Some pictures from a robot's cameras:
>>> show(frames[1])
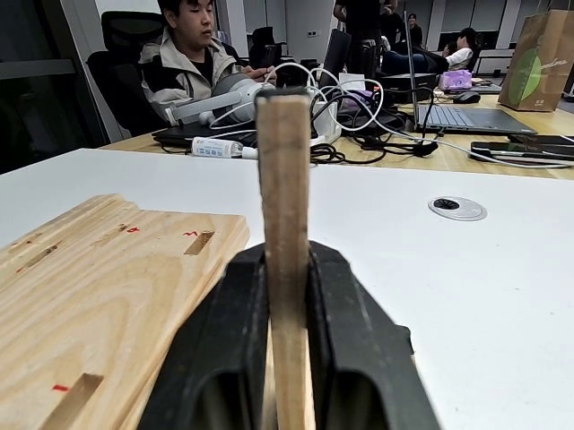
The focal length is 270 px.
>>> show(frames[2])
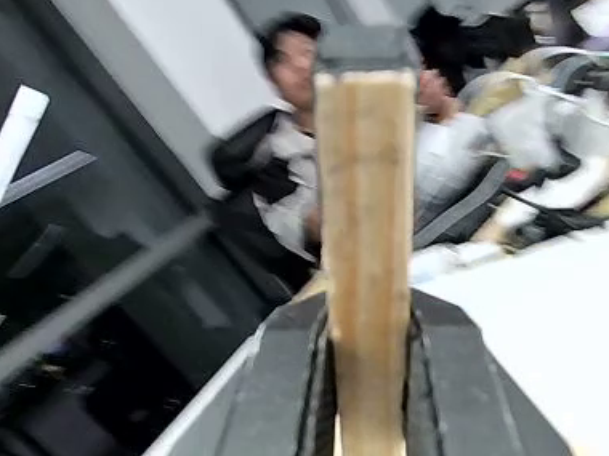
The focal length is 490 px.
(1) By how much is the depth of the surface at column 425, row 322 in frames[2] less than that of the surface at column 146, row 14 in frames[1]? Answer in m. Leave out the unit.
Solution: 1.107
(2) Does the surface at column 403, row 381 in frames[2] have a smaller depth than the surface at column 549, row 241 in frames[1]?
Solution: yes
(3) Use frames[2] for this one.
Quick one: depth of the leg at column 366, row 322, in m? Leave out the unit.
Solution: 0.077
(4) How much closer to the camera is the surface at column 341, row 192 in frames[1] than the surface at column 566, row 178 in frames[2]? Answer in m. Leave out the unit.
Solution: 0.110
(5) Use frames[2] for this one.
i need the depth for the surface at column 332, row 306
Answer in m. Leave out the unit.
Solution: 0.078
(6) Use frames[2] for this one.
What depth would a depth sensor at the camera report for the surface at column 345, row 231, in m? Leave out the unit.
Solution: 0.073
